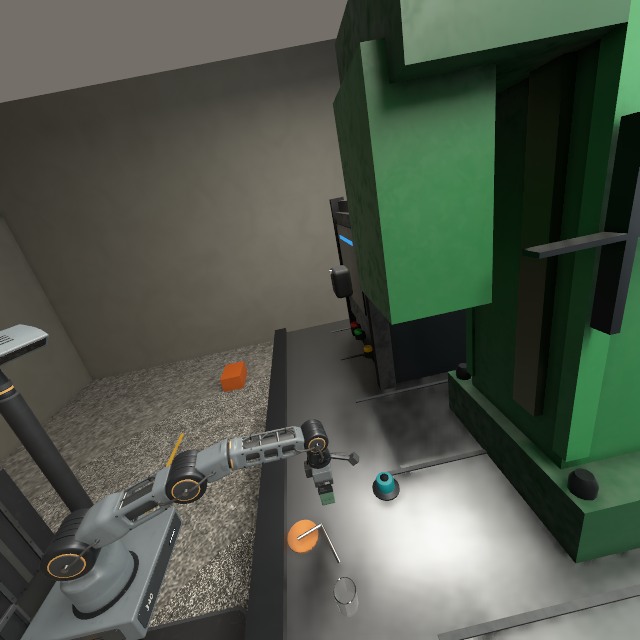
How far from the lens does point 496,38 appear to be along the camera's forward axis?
0.425 metres

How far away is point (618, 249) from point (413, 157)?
381 millimetres

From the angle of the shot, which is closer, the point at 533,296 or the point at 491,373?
the point at 533,296

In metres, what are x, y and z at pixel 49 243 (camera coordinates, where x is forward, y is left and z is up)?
(3.674, 3.278, 0.927)

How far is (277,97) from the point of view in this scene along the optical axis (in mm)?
3393

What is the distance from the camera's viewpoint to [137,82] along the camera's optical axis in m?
3.221

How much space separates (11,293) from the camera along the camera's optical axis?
3.433 m

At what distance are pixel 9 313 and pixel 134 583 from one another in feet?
13.037

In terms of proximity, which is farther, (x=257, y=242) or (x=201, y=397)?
(x=257, y=242)

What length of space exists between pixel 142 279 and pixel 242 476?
2.951 m

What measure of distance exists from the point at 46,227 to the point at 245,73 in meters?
2.928

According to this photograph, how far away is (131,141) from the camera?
3399 mm

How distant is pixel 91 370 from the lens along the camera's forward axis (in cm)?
429.5

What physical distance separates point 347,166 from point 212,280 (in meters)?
3.619

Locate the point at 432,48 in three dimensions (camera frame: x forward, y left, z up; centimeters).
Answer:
(42.2, -15.7, 37.8)

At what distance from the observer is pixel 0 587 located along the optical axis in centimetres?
72.8

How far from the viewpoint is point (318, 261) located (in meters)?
4.082

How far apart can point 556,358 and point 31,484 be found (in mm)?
3776

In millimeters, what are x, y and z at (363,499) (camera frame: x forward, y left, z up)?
(1001, -144, -592)

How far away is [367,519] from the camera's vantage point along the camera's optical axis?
937mm

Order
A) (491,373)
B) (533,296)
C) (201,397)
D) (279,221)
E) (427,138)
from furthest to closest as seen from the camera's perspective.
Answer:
(279,221) → (201,397) → (491,373) → (533,296) → (427,138)

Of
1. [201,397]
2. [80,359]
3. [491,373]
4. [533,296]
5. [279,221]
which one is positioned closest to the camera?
[533,296]

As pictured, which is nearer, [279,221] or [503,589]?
[503,589]
